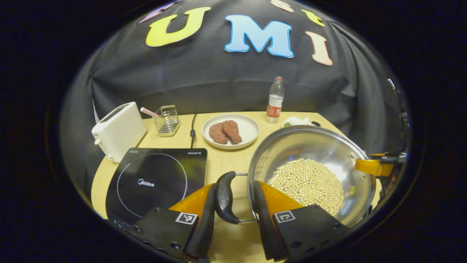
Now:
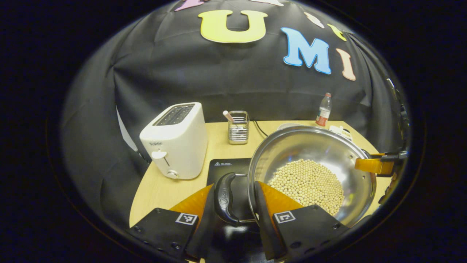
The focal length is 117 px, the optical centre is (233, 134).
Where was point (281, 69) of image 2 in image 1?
[222, 58]
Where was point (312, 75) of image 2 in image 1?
[265, 60]
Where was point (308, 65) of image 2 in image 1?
[259, 49]
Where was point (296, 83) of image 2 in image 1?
[241, 70]
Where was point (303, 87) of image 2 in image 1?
[251, 74]
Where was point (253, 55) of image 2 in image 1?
[189, 49]
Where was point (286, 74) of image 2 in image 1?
[228, 62]
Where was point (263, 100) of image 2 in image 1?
[203, 93]
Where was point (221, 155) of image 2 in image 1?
[147, 146]
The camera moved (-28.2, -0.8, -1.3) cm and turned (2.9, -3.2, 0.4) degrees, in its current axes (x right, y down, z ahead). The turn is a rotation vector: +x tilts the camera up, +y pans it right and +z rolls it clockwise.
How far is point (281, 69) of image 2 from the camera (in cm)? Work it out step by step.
In image 1: (222, 58)
Lens distortion: too large to triangulate
Depth ≈ 47.8 cm
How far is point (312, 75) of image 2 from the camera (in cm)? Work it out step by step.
In image 1: (265, 60)
Lens distortion: too large to triangulate
Depth ≈ 48.1 cm
